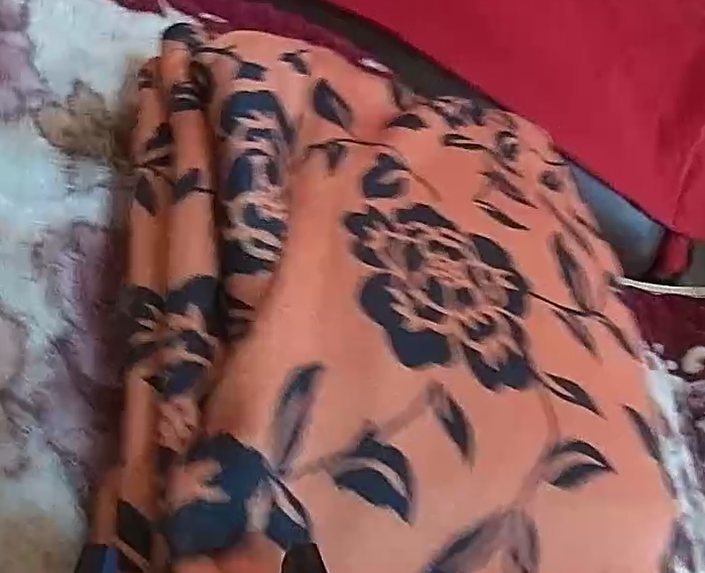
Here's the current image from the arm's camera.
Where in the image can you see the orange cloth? [420, 355]
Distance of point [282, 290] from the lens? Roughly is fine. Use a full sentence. Point [282, 290] lies at roughly 15 cm from the camera.
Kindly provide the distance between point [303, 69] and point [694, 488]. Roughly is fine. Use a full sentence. Point [694, 488] lies at a distance from point [303, 69] of about 59 cm.
